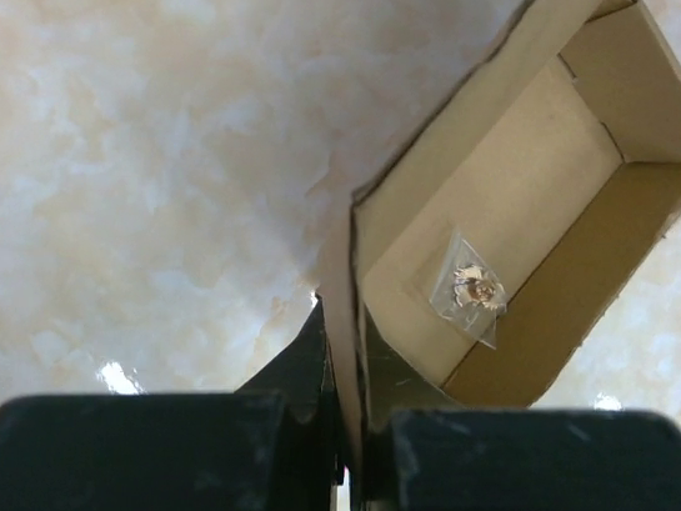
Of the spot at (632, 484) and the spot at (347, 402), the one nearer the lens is the spot at (632, 484).
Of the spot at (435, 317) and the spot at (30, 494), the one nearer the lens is the spot at (30, 494).
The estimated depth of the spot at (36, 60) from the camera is 0.226 metres.
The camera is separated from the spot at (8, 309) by 0.230 metres.
